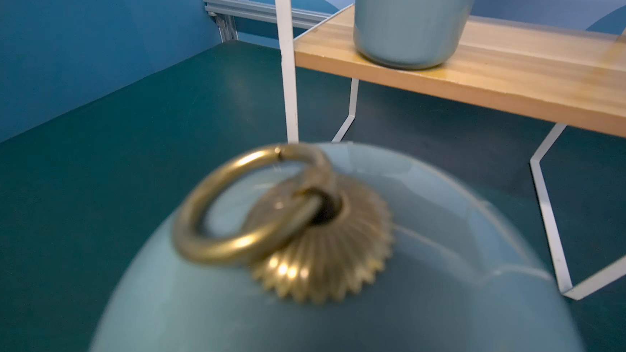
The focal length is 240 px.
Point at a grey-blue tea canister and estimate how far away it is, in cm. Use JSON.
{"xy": [410, 17], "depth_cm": 15.5}
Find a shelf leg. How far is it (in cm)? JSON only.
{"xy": [352, 114], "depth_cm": 45.5}
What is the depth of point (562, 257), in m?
0.265
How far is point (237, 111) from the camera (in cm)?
46.7
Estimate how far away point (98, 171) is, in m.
0.340
